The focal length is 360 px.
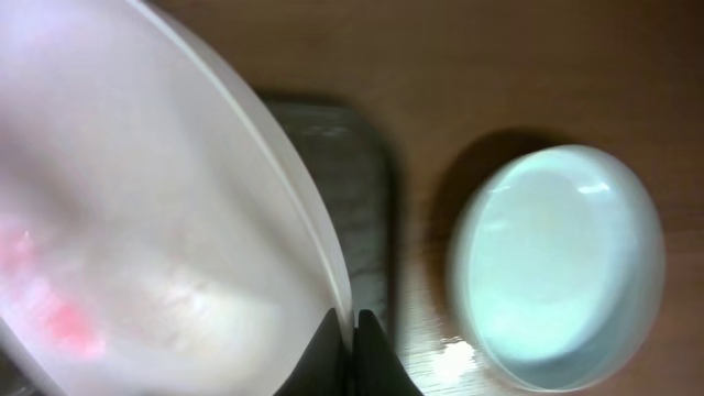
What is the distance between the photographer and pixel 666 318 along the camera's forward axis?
33.2 cm

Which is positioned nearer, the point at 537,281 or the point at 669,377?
the point at 537,281

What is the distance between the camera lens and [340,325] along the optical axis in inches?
3.26

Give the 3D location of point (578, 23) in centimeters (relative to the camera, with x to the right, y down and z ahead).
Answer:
(20.6, -15.5, 31.7)

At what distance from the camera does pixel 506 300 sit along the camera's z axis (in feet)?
0.94

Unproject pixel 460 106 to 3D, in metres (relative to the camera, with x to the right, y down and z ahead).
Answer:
(0.088, -0.072, 0.282)

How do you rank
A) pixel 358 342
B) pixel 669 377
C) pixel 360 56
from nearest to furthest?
pixel 358 342 < pixel 360 56 < pixel 669 377

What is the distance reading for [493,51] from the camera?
292mm

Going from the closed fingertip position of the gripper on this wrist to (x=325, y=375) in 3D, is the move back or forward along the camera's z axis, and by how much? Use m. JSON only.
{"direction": "back", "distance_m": 0.034}

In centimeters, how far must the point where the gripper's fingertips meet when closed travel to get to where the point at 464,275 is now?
20.1

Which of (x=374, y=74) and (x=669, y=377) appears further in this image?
(x=669, y=377)

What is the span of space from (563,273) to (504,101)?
0.504 feet

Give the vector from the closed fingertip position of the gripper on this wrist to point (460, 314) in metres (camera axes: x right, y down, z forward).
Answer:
(0.087, 0.056, 0.181)

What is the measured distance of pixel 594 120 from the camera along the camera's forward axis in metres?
0.32

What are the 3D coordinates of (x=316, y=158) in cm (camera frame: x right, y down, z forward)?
(-2.3, -2.6, 24.8)

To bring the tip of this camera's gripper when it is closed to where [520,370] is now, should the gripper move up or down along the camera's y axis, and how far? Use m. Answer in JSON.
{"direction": "down", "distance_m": 0.104}

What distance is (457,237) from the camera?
0.28 metres

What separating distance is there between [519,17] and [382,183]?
19.1 centimetres

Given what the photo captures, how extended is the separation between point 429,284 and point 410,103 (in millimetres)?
137

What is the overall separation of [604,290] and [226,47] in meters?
0.37

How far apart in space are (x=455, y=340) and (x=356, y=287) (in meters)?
0.09

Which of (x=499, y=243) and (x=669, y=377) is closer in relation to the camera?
(x=499, y=243)

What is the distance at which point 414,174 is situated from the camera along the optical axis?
0.27 meters

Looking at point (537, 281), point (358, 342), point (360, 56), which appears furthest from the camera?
point (537, 281)

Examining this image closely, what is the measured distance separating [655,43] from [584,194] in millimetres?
176

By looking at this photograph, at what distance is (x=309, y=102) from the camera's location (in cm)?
24.9

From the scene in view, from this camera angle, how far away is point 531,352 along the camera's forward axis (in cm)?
29.1
